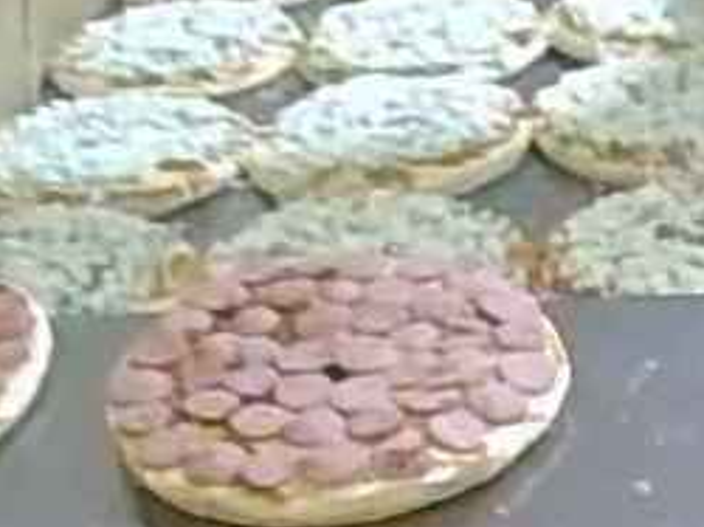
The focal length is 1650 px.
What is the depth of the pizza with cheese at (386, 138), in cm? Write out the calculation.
Edge pixels: (253, 143), (531, 136)
Actual size ≈ 20.1 cm
Apparent size = √((531 - 253)² + (143 - 136)²) = 278 px
Distance = focal length · actual size / apparent size = 1650 · 20.1 / 278 = 119.3 cm
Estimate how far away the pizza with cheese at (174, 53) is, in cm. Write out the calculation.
Edge pixels: (63, 43), (301, 50)
Actual size ≈ 20.8 cm
Apparent size = √((301 - 63)² + (50 - 43)²) = 238 px
Distance = focal length · actual size / apparent size = 1650 · 20.8 / 238 = 144.2 cm
